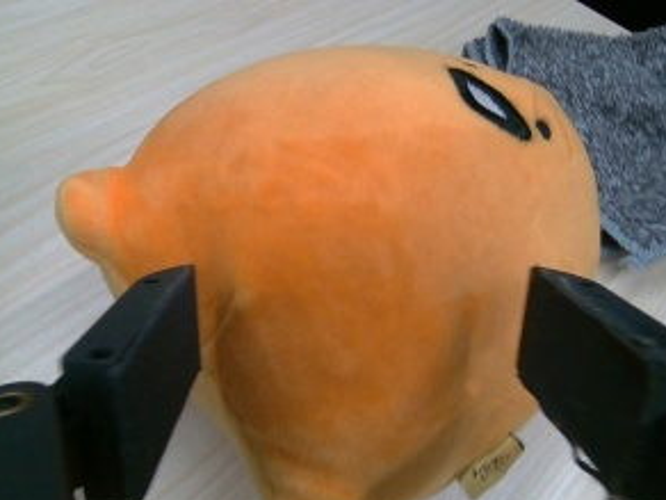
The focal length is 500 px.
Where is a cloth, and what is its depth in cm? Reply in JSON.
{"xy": [658, 126], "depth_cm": 26.0}
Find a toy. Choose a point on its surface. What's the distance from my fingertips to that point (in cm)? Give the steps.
Where the fingertips would meet: at (359, 307), depth ≈ 11.4 cm
Toy: at (370, 206), depth ≈ 9.8 cm
Ahead = object depth - fingertip depth = 9.8 - 11.4 = -1.6 cm
Right of the fingertips ≈ 0.1 cm
Down from the fingertips ≈ -2.1 cm
Distance = √(ahead² + right² + down²) = √((-1.6)² + 0.1² + (-2.1)²) = 2.6 cm
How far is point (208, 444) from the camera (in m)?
0.17
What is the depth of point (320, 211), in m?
0.10
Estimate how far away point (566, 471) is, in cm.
17.9
